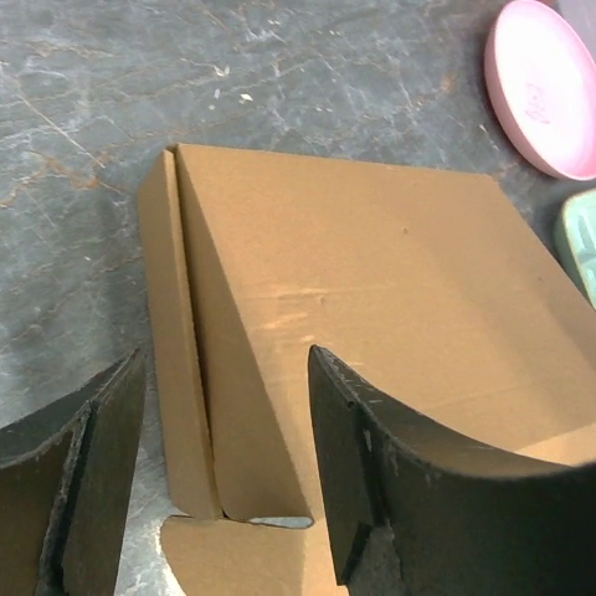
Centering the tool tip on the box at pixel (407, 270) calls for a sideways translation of 9.4 centimetres to the right.
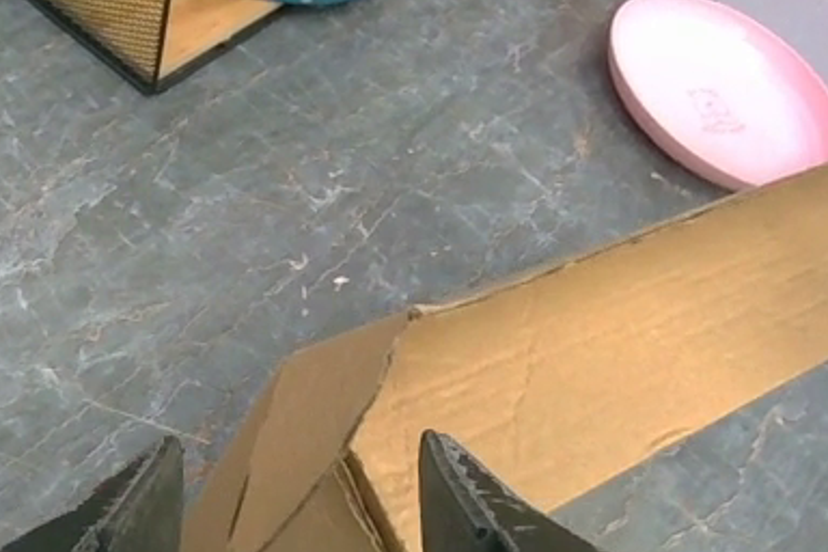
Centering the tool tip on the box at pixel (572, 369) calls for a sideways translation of 7.4 centimetres to the right.
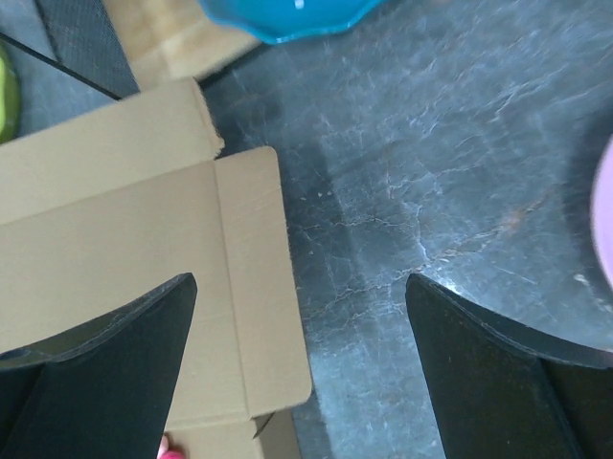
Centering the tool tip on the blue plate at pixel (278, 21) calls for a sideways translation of 1.6 centimetres to the left.
